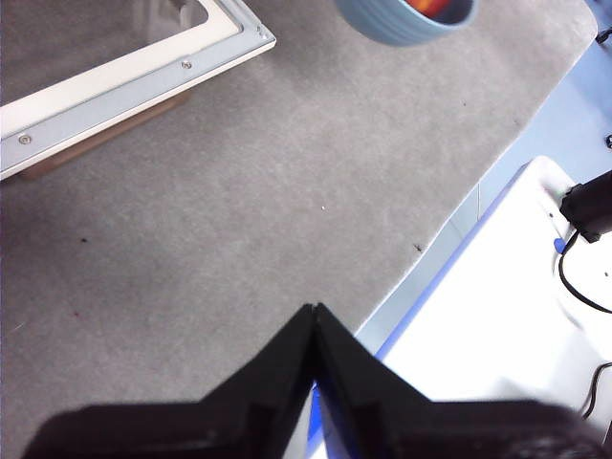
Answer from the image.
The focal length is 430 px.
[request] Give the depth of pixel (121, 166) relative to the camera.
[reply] The estimated depth of pixel (121, 166) from the camera is 12.6 inches.
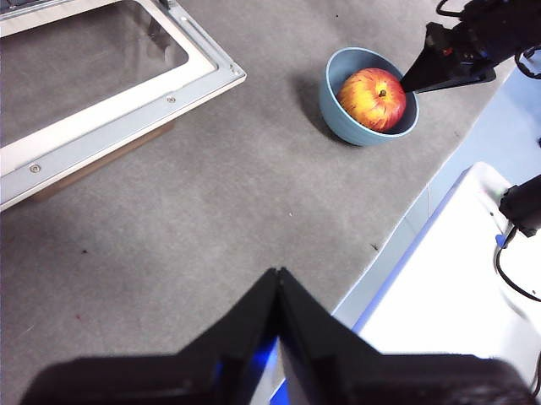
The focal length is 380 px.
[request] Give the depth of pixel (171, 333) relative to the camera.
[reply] The estimated depth of pixel (171, 333) from the camera is 11.8 inches.
